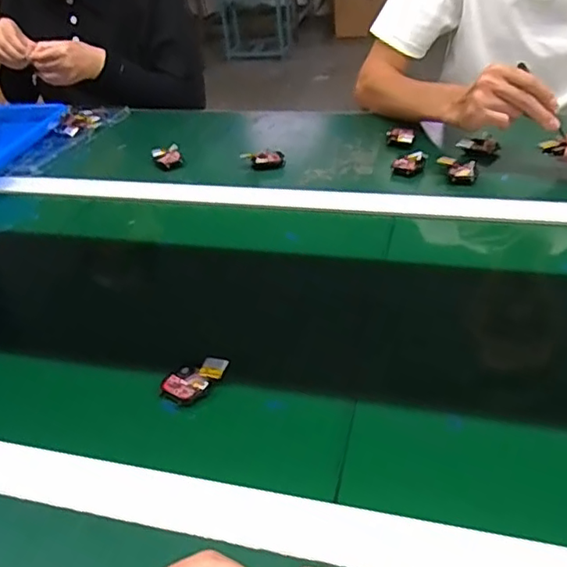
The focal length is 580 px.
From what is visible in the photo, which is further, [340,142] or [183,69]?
[183,69]

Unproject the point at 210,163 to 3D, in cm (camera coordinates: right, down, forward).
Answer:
(-10.4, -17.0, 83.0)

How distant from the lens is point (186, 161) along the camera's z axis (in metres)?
0.839

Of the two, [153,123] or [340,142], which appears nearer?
[340,142]

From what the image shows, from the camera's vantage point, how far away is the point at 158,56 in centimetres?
106.7

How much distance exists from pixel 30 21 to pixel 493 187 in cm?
91.2

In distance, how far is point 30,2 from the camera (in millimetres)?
1094

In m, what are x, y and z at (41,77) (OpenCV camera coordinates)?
(-0.411, -0.349, 0.990)

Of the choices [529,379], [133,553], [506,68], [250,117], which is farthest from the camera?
[529,379]

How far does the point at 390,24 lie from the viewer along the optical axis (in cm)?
90.0

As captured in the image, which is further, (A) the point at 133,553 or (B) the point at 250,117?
(B) the point at 250,117

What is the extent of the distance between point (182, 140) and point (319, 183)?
22.8cm

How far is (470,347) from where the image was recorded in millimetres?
1045

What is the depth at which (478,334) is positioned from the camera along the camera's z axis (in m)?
1.030

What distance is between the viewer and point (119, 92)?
41.60 inches

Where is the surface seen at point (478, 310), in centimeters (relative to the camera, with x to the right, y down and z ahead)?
(33.9, 4.7, 101.6)

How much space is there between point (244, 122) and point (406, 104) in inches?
9.98

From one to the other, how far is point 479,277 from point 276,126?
428 millimetres

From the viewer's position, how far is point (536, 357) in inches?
39.80

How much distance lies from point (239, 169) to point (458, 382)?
22.52 inches

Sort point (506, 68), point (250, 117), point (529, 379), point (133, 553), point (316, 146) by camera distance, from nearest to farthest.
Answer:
point (133, 553) < point (506, 68) < point (316, 146) < point (250, 117) < point (529, 379)

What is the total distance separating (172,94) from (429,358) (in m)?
0.696

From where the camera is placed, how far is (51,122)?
94.1 cm
